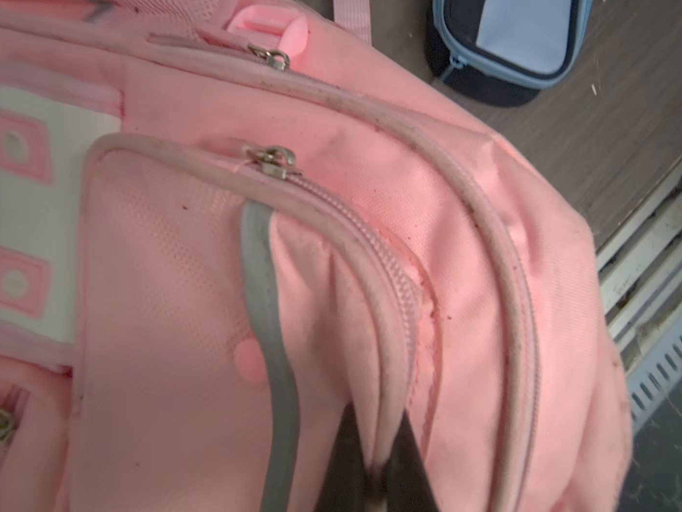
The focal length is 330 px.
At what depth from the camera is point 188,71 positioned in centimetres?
12.6

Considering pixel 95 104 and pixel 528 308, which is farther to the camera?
pixel 95 104

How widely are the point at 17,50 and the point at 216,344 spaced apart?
14.6 cm

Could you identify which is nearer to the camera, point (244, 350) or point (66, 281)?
point (244, 350)

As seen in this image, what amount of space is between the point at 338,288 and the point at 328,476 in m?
0.04

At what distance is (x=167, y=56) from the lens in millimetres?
128

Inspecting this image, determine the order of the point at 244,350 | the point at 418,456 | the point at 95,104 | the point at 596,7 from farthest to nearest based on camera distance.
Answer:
the point at 596,7 → the point at 95,104 → the point at 244,350 → the point at 418,456

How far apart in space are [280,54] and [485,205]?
9.9 centimetres

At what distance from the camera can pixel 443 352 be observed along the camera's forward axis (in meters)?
0.09

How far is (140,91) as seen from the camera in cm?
13.1

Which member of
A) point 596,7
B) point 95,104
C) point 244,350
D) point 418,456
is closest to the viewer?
point 418,456

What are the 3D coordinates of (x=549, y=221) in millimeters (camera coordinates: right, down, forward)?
(74, -11, 108)

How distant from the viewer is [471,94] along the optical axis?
24.3 centimetres

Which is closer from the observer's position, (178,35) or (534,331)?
(534,331)

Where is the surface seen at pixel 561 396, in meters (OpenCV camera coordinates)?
(0.077, 0.045, 0.109)

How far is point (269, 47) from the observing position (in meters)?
0.14

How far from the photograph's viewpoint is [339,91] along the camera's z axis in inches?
4.23

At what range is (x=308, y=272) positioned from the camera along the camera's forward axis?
0.280 feet

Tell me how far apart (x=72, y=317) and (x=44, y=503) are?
85 millimetres

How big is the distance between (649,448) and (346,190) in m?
0.35

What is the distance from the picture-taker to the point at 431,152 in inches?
3.70

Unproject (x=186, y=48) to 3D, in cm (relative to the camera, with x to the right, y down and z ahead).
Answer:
(-5.9, -7.5, 12.8)

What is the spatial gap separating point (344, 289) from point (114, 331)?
0.292 ft
